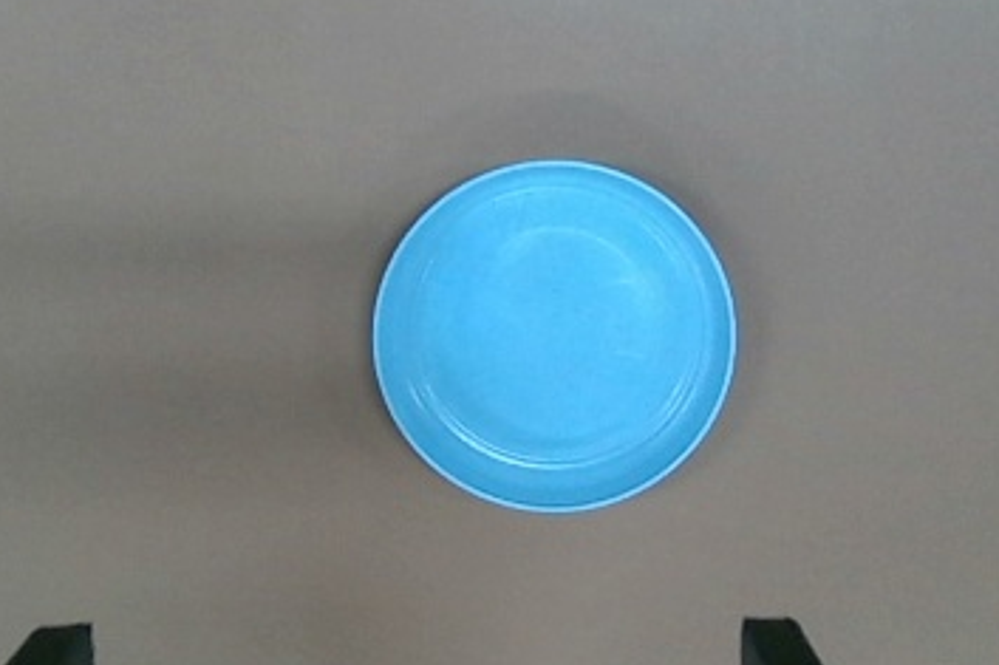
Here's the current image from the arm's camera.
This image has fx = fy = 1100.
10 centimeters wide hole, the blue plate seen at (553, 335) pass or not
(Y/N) N
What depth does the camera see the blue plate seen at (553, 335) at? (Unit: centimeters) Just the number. 62.0
